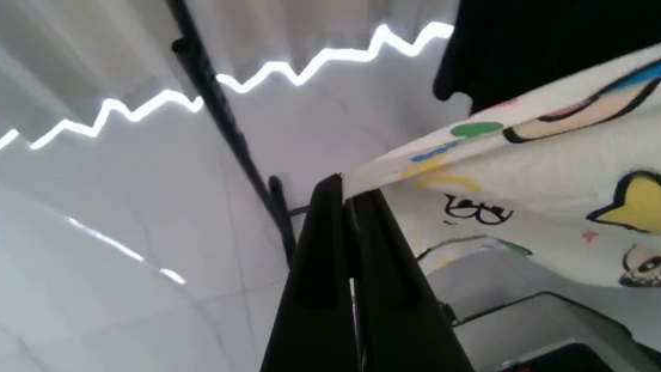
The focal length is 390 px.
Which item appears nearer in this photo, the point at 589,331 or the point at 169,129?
the point at 589,331

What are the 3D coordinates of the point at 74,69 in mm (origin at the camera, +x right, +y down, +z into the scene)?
(-795, -361, 1167)

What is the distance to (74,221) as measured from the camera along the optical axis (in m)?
1.17

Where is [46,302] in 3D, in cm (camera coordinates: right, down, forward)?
(-82.1, 33.5, 106.1)

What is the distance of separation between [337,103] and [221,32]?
435 mm

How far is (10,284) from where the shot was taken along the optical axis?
108.1 centimetres

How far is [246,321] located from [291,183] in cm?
43.1

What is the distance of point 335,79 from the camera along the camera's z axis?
1.36m

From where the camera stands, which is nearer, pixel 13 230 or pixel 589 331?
pixel 589 331

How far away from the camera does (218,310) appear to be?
1060mm

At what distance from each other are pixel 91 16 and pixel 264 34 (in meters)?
0.51

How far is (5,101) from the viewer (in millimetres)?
1157

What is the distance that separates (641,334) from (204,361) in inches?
44.01

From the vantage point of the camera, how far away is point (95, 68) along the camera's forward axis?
1.19 metres

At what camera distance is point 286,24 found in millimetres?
1265

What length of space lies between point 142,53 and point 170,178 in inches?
15.82

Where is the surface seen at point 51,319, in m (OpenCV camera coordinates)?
(-0.789, 0.379, 1.040)

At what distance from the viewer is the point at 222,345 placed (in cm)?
101.7

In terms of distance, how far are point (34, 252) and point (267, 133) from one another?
2.649 feet

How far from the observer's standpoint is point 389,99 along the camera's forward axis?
1.33 meters

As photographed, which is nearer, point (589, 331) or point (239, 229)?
point (589, 331)
